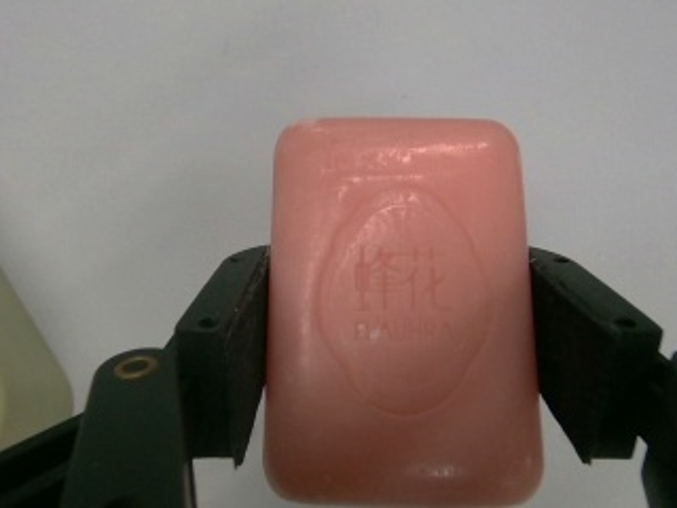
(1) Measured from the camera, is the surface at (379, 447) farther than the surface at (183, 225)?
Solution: No
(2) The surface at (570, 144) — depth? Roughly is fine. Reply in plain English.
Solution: The surface at (570, 144) appears at a camera distance of 19 cm.
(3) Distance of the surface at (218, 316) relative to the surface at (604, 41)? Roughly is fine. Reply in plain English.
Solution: The actual distance between the surface at (604, 41) and the surface at (218, 316) is close to 22 cm.
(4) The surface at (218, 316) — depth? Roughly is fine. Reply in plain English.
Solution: The estimated depth of the surface at (218, 316) from the camera is 7 cm.
